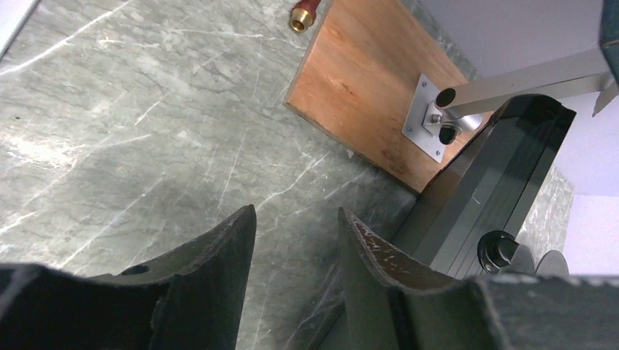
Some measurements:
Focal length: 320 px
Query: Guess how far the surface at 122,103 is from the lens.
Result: 0.265 metres.
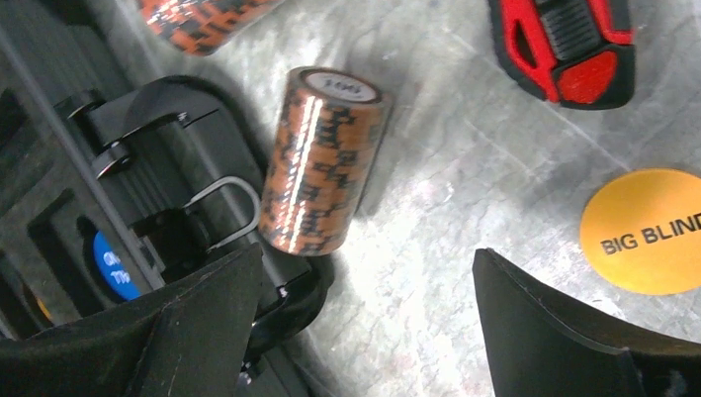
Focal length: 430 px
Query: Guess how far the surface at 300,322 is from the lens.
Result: 0.216 metres.
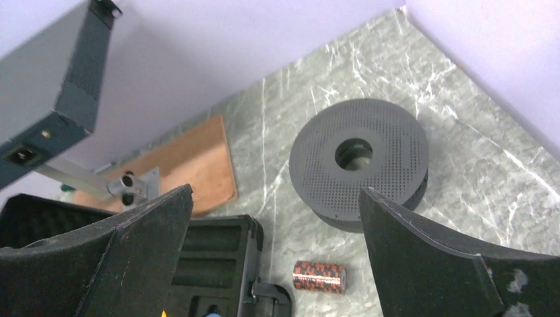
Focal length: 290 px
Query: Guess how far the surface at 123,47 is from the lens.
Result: 0.536 metres.
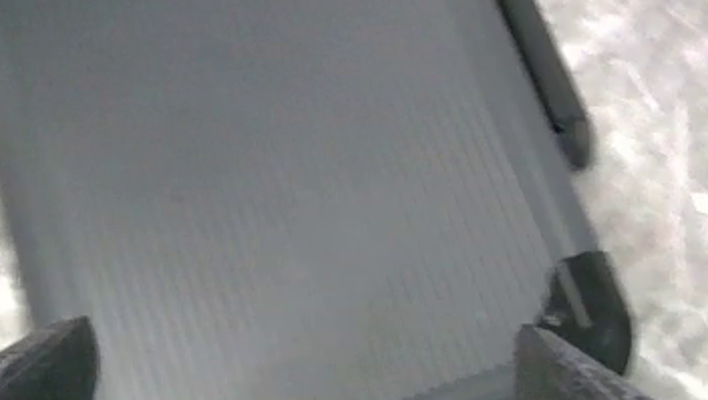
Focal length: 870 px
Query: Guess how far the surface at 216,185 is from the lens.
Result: 0.315 metres.
